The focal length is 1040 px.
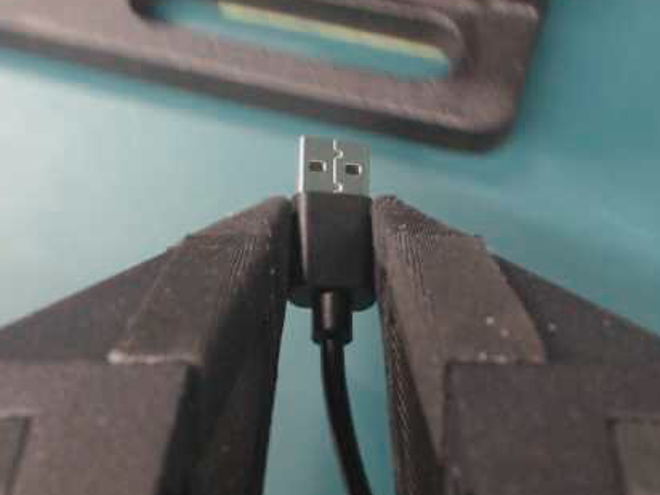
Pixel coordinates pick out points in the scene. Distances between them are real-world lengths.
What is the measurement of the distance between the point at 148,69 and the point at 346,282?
0.338ft

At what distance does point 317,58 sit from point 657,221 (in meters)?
0.083

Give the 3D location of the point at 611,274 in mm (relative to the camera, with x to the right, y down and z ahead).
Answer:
(59, 6, 217)

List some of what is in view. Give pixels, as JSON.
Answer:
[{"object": "USB cable", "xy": [335, 237]}]

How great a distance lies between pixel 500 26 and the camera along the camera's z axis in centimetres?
24.1

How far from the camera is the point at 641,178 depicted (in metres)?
0.229

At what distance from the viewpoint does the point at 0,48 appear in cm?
25.9

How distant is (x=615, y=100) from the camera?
24.3 centimetres

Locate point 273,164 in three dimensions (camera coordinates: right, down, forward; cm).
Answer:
(-1.3, -1.9, 23.8)

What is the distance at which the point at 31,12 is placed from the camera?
9.78 inches

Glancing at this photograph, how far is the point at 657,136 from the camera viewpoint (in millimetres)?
235

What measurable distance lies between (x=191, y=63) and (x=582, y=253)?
0.321 feet

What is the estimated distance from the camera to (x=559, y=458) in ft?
0.250

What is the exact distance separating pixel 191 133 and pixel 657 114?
10.8cm

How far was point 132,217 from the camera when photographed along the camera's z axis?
23.5 cm
